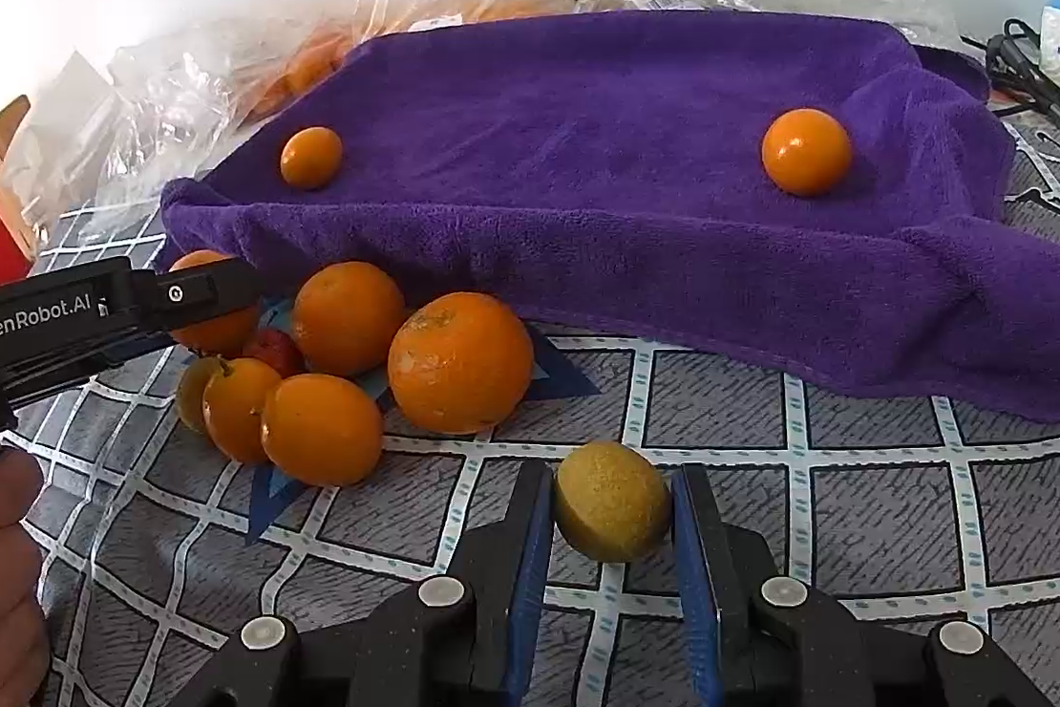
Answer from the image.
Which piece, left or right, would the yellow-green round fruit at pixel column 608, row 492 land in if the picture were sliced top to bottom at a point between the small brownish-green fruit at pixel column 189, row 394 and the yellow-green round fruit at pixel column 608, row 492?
right
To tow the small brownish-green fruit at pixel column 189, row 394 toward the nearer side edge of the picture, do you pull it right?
no
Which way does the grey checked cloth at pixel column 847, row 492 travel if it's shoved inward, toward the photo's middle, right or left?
left
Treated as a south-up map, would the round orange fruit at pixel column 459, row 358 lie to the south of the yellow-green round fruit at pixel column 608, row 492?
yes
